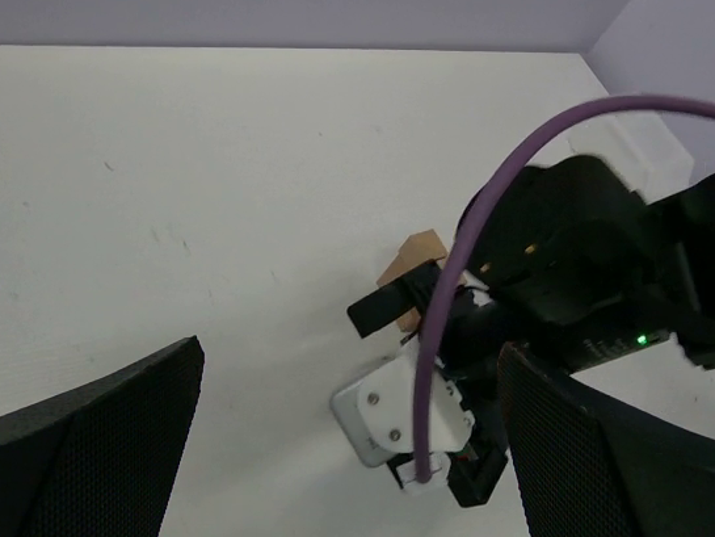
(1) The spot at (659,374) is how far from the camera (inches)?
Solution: approx. 24.5 in
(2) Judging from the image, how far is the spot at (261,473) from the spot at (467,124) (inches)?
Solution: approx. 21.5 in
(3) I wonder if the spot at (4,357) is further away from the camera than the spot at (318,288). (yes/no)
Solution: no
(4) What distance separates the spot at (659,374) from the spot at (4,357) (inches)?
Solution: approx. 27.1 in
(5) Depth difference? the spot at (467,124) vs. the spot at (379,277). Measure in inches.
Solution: approx. 7.6 in
